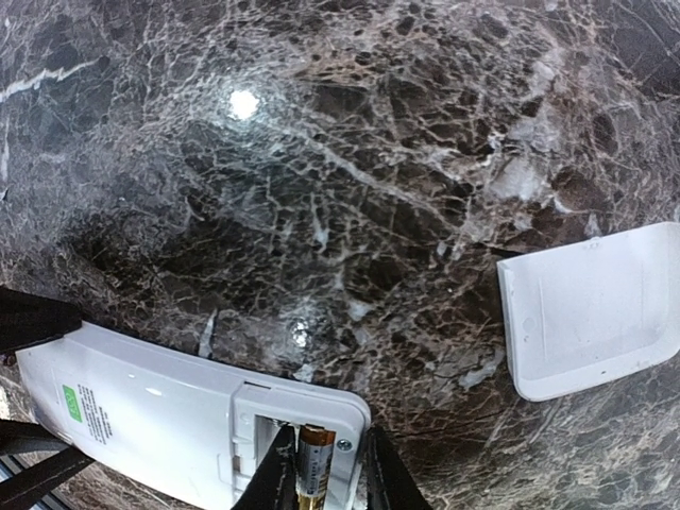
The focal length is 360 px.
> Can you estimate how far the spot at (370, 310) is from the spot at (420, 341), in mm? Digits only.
15
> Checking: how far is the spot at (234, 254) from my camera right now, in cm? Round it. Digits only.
10
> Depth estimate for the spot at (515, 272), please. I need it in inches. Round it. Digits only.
3
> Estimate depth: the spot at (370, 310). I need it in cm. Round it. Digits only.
9
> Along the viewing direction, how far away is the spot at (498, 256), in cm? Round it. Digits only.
8
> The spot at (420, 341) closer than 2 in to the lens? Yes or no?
no
